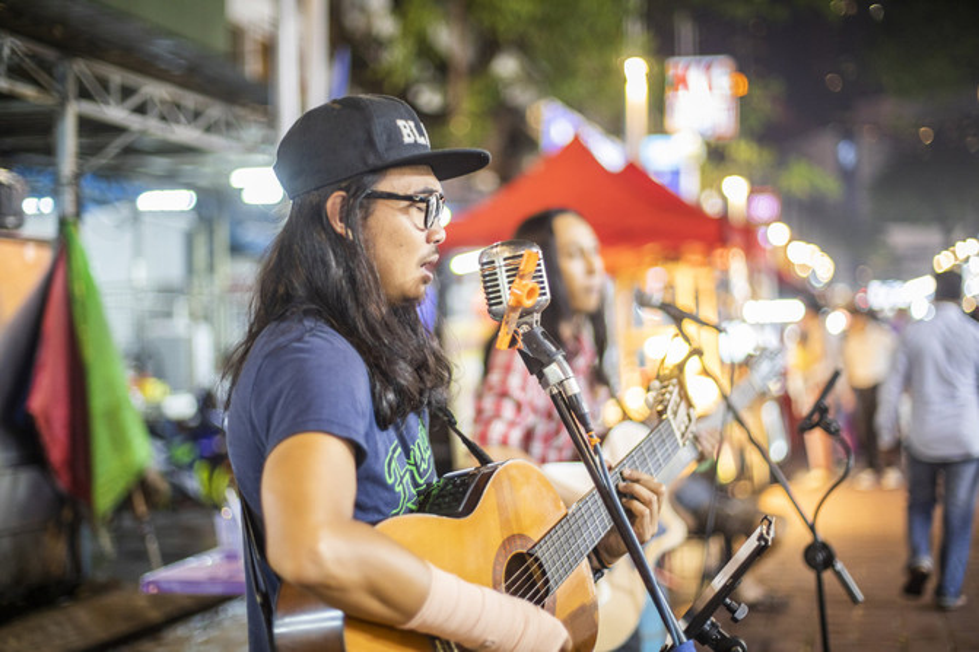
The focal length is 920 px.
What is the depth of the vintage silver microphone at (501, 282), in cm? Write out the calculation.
Edge pixels: (508, 240), (521, 319)
Physical size across the view ≈ 18.8 cm
Apparent size = √((521 - 508)² + (319 - 240)²) = 80 px
Depth = focal length × physical size / apparent size = 920 × 18.8 / 80 = 216.2 cm
